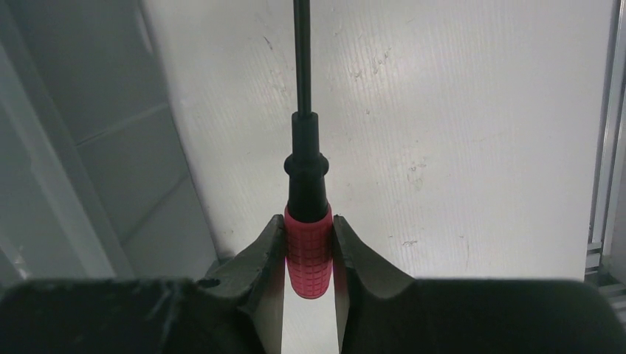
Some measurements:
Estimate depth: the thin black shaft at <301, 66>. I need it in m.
0.101 m
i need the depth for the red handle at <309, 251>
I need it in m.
0.133 m
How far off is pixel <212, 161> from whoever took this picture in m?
0.326 m
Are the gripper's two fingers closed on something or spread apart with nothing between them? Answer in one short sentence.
The fingers are closed on something.
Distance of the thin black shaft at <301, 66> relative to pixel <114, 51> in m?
0.189 m
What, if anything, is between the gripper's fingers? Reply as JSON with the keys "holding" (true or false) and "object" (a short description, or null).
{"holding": true, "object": "red textured end of a tool with a thin black shaft"}
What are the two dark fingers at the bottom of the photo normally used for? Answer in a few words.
Gripping and holding objects
